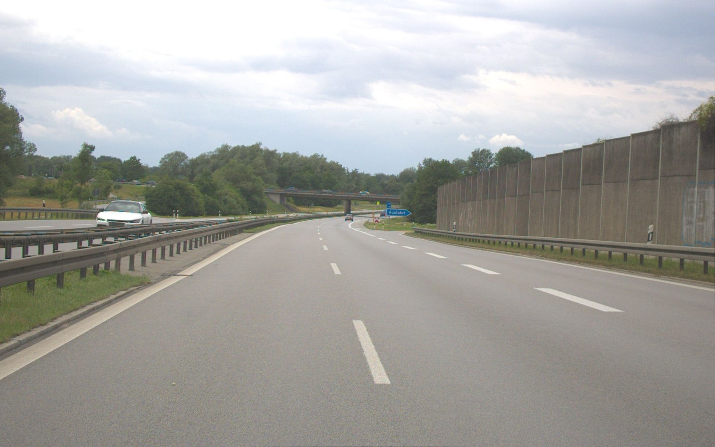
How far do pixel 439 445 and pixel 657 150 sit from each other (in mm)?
35700

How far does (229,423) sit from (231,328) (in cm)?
702

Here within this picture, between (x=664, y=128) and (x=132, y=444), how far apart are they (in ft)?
111

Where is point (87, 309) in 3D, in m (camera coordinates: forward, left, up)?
(17.29, 3.63, -1.22)

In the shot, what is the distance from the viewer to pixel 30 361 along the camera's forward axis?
41.1 ft

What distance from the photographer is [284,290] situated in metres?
23.7

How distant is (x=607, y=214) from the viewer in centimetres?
4961

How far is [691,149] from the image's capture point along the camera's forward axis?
38.7m

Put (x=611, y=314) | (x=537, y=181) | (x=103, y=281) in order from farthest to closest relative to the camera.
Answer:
(x=537, y=181) → (x=103, y=281) → (x=611, y=314)

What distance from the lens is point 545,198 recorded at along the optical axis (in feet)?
210

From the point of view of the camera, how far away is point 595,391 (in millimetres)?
10900

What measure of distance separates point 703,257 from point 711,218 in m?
5.68

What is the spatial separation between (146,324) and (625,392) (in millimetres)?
7461

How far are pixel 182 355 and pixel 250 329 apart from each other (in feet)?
9.62

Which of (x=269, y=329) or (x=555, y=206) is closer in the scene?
(x=269, y=329)

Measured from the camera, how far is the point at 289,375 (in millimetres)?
11759

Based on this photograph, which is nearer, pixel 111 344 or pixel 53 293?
pixel 111 344

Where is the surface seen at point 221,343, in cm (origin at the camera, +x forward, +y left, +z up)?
(1436, 151, -139)

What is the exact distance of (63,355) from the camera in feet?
42.8

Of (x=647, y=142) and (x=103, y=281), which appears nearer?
(x=103, y=281)

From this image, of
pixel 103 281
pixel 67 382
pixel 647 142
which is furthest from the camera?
pixel 647 142

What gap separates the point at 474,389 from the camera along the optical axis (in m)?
11.1

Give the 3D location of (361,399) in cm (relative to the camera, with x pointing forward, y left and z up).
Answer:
(1036, -5, -145)
